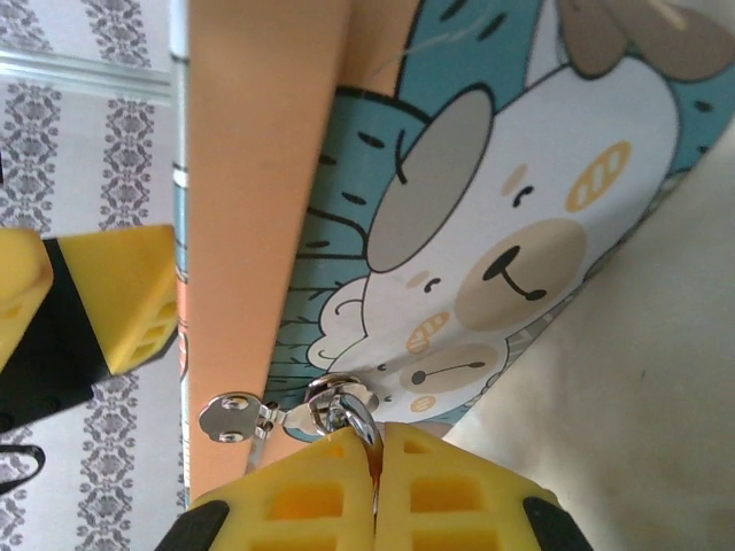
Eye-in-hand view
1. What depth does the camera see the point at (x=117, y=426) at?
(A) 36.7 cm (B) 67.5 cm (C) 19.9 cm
B
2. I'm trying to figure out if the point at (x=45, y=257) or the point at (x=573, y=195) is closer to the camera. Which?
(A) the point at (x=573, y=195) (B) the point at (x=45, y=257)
A
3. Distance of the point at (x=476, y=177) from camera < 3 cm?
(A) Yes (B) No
B
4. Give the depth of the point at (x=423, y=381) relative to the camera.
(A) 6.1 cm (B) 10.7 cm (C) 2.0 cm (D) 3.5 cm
B
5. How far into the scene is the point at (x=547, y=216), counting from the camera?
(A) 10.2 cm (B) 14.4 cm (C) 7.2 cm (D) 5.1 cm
C
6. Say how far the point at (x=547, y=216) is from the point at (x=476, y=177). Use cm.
1.6 cm
